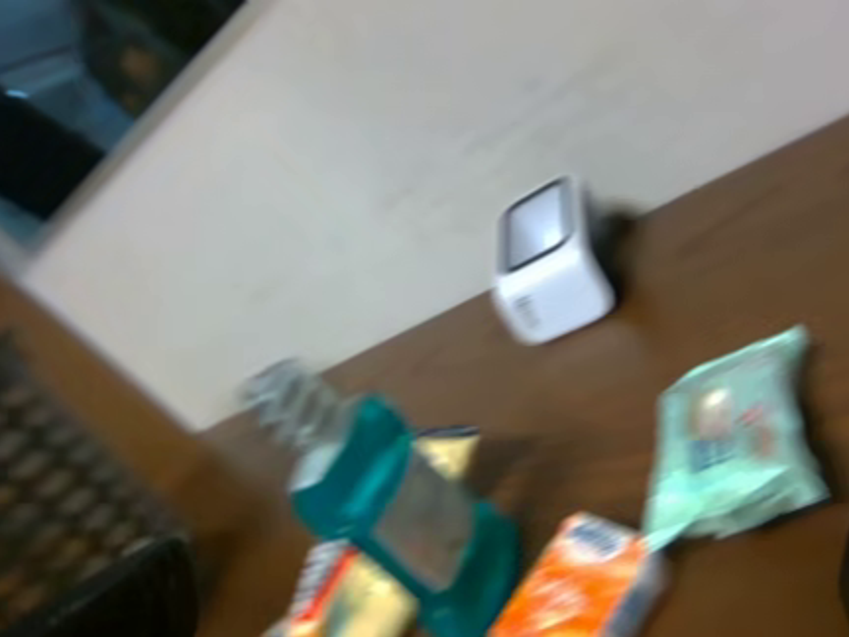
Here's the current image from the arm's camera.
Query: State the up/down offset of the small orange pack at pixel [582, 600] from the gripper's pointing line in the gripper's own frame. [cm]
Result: down: 14.4 cm
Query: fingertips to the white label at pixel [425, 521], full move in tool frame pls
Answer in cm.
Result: left: 4.1 cm; down: 13.8 cm; forward: 18.2 cm
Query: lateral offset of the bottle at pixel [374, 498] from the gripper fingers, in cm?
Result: left: 6.2 cm
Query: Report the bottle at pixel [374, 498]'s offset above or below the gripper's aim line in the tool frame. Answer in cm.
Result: down: 11.6 cm
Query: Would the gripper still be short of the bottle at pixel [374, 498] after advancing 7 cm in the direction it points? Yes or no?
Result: yes
